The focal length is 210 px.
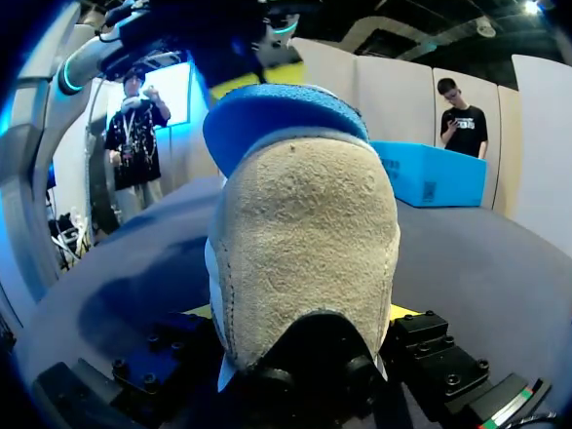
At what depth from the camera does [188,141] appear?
5.762ft

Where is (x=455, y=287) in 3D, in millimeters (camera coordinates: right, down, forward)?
(169, 71, 144)

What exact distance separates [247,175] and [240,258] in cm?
2.7

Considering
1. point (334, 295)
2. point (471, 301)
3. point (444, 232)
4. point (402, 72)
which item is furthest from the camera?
point (402, 72)

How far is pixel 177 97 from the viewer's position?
1.517 meters

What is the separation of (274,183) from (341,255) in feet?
0.101

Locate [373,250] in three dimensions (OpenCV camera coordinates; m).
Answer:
(0.030, 0.012, 0.065)

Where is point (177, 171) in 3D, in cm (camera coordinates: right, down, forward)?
(-106.4, -43.5, 178.6)

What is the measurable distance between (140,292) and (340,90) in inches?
77.00

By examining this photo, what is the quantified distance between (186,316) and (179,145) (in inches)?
81.01

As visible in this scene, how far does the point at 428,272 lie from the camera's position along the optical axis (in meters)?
0.174

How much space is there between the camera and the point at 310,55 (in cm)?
136.3

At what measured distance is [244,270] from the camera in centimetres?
6.2

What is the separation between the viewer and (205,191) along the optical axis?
0.573 m

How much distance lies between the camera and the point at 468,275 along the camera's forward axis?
15.5 centimetres

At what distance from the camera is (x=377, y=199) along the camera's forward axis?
0.067 m

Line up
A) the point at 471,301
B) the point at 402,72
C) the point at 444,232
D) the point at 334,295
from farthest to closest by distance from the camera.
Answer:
1. the point at 402,72
2. the point at 444,232
3. the point at 471,301
4. the point at 334,295

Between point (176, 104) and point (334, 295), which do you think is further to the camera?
point (176, 104)

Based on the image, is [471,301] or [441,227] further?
[441,227]

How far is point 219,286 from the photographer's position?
6.6cm

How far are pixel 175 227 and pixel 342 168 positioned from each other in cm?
32.9

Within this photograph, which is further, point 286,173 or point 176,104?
point 176,104

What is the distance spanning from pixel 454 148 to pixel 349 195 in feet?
6.345
